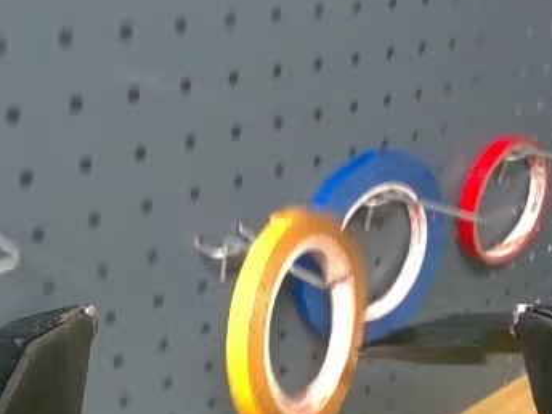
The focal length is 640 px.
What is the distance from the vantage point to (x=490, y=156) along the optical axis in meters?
0.403

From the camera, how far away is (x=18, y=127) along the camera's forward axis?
23.7 centimetres

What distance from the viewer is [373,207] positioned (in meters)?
0.355

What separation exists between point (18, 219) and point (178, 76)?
0.288ft

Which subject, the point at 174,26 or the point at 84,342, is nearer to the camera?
the point at 84,342

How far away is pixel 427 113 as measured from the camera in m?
0.366

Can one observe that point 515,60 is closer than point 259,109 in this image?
No

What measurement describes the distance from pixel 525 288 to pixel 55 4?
1.297ft

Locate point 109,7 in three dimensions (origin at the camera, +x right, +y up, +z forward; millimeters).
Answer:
(-63, 75, 247)

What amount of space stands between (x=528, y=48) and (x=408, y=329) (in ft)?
0.758

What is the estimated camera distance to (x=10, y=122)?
23.5 cm

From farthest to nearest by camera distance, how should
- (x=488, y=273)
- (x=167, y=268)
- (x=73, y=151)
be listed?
1. (x=488, y=273)
2. (x=167, y=268)
3. (x=73, y=151)

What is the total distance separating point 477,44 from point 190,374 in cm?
24.5

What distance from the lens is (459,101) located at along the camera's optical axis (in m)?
0.379

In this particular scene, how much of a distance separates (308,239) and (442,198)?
12.8cm

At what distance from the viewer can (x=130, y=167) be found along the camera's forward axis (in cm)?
26.8

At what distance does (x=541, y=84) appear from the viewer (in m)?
0.422

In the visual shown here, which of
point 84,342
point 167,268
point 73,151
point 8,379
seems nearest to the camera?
point 8,379

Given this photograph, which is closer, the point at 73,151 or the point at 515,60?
the point at 73,151

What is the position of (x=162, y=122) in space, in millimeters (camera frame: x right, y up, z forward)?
(-48, 35, 272)

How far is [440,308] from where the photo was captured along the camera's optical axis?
1.408 feet

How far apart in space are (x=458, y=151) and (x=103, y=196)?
0.223 meters

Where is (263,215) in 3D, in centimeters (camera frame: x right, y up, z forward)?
(-0.6, -0.5, 31.7)
